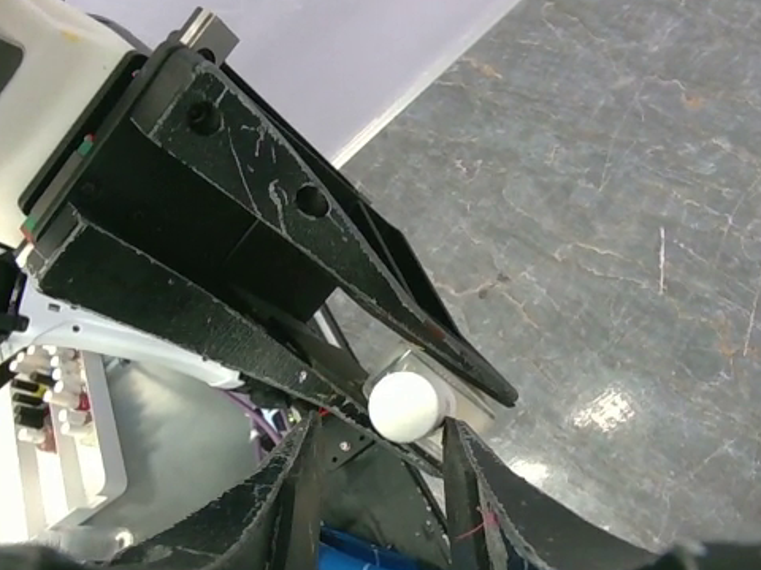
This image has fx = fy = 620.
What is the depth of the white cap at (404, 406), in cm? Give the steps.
Actual size ~ 1.7 cm
Opposite edges: (379, 432), (430, 381)
Size in the image = sqrt((430 - 379)**2 + (432 - 381)**2) = 72 px
Depth = focal length * actual size / size in the image = 620 * 1.7 / 72 = 14.6 cm
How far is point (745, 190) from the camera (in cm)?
56.1
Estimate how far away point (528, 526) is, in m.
0.084
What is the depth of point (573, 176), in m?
0.649
